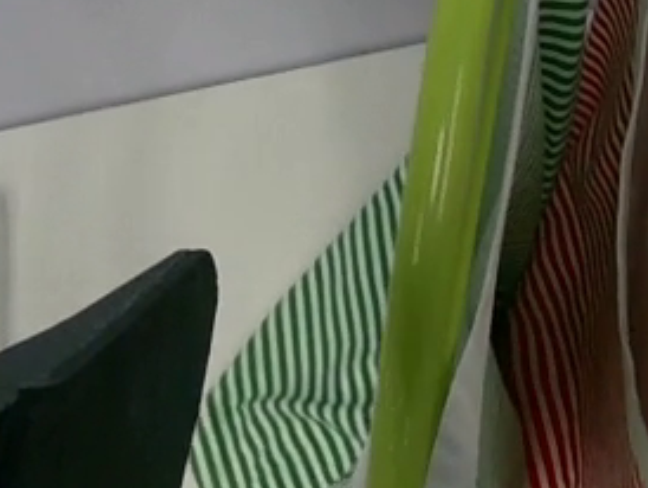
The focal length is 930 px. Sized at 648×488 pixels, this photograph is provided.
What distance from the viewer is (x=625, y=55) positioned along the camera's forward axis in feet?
1.253

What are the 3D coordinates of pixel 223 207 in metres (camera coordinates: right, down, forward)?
(-0.069, -0.027, 0.669)

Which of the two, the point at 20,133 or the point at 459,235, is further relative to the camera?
the point at 20,133

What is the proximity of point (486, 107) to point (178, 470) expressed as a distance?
0.282ft

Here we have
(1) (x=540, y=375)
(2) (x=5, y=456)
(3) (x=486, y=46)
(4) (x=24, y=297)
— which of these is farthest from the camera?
(4) (x=24, y=297)

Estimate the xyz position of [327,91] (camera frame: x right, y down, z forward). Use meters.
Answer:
(0.003, -0.113, 0.685)

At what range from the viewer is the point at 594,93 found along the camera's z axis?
467 mm

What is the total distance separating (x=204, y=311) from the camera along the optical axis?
0.149 meters

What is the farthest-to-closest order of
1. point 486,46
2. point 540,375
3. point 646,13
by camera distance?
1. point 540,375
2. point 646,13
3. point 486,46

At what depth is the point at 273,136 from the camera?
0.680 meters

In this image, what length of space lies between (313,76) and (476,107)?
533mm

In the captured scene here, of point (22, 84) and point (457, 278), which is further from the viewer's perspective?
point (22, 84)

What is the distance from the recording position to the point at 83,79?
2.240 ft

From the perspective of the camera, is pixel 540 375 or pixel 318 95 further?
pixel 318 95

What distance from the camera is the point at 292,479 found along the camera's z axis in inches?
23.14

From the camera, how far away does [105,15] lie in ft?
2.016

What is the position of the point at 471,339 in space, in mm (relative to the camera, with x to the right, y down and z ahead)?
(30, 19, 186)

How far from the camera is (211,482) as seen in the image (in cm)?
60.0

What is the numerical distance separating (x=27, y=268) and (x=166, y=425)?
1.915 feet

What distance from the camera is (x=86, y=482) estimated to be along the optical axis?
0.103 metres

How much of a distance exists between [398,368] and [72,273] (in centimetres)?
53.3

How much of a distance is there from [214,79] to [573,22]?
1.187ft

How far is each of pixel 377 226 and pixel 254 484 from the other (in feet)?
0.586
